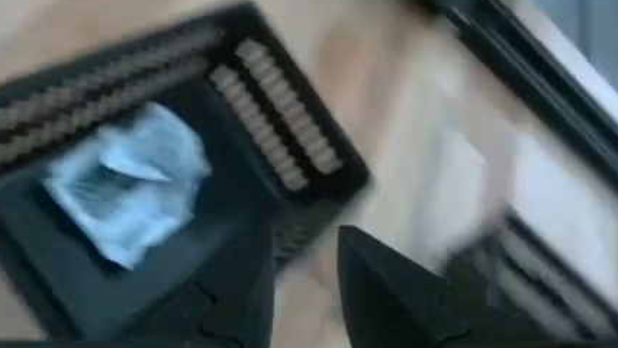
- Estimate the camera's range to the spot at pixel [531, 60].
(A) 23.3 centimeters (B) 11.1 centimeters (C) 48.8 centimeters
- C
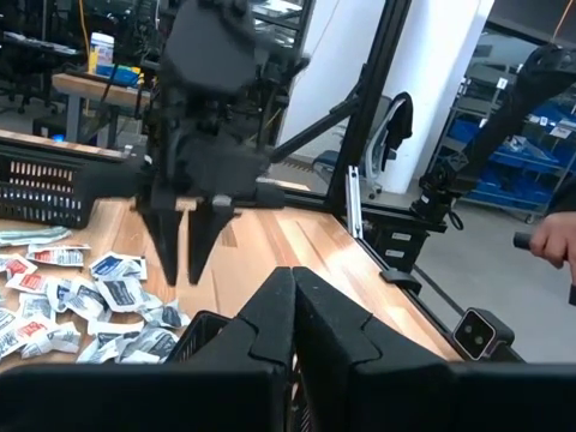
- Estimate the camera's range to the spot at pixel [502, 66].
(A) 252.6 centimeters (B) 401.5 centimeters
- B
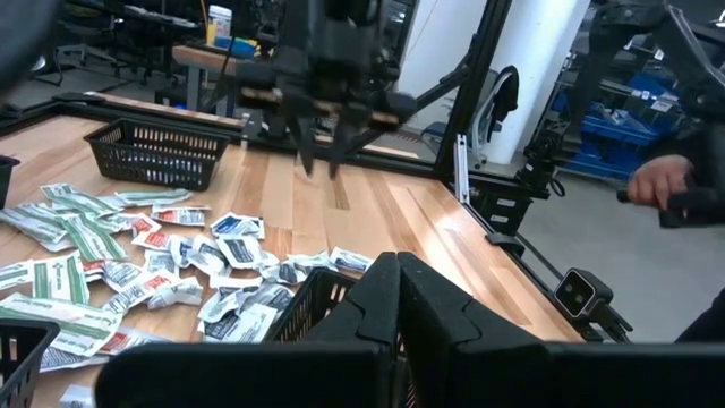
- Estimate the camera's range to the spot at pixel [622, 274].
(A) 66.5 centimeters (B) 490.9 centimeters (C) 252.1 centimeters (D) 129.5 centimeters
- C
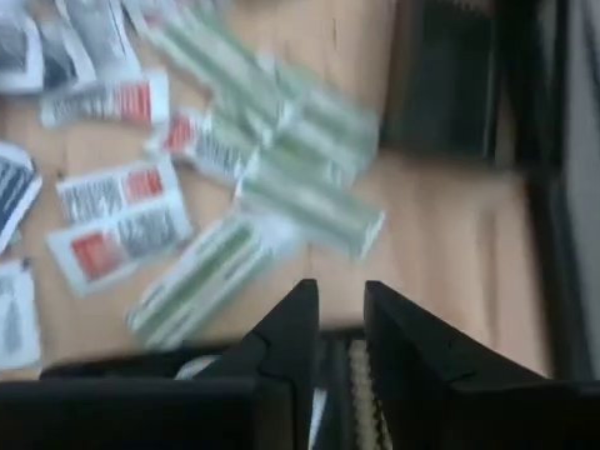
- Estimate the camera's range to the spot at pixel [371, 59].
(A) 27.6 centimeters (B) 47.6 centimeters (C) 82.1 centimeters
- A
